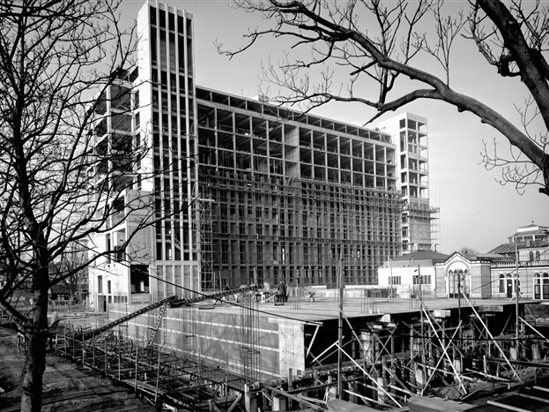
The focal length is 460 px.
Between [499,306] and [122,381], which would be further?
[499,306]

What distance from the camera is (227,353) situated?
81.8ft

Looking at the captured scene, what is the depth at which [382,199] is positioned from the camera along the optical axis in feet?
227

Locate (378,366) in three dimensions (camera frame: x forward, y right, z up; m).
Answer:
(21.19, 4.78, -7.38)

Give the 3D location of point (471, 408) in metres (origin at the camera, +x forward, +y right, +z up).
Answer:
(3.88, 1.66, -1.70)

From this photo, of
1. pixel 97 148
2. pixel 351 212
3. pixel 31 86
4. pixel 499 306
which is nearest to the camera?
pixel 31 86

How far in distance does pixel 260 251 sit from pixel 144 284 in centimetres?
1552

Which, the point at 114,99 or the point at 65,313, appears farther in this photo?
the point at 65,313

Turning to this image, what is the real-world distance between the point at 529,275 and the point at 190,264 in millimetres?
30154

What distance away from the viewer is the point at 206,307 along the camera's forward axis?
108ft

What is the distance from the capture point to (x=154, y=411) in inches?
500

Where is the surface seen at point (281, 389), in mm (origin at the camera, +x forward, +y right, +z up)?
(17064, 261, -6793)

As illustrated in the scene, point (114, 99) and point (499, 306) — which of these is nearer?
point (114, 99)

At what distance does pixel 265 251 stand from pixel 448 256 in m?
20.4

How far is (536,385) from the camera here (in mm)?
4880

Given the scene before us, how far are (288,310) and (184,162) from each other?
18.8m

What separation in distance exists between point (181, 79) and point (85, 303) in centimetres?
3245

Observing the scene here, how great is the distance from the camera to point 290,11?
19.3ft

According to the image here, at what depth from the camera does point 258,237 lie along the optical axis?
54.6m

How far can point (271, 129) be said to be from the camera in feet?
174

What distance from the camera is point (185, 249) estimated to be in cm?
4405

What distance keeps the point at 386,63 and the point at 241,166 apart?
51251 mm

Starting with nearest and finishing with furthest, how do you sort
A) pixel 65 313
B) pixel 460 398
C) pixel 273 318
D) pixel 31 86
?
pixel 31 86 → pixel 460 398 → pixel 273 318 → pixel 65 313
